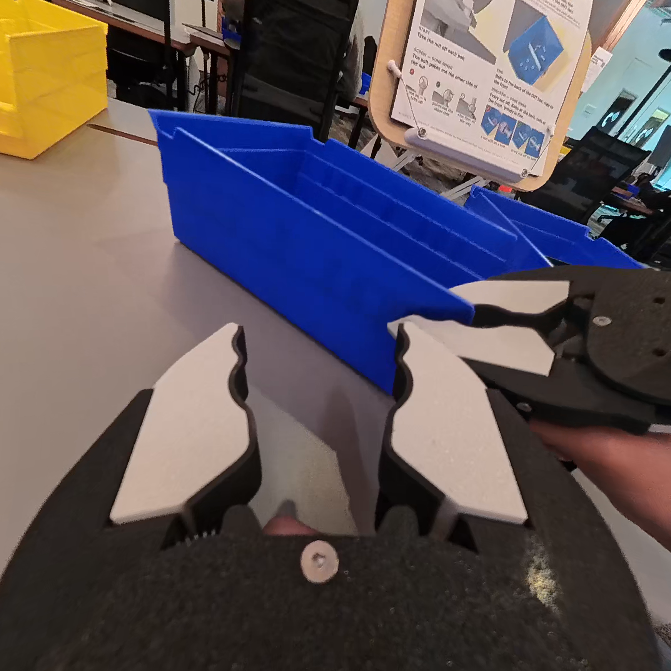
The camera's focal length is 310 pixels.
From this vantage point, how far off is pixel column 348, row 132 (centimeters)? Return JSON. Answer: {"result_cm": 488.6}
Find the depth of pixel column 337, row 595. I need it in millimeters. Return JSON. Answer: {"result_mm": 44}
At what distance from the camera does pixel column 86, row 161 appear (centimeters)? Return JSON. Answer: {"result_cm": 36.2}
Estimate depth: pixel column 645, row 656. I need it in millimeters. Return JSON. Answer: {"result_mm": 43}
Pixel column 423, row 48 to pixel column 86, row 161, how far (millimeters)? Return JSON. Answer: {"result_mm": 445}
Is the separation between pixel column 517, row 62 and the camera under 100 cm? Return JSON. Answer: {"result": true}
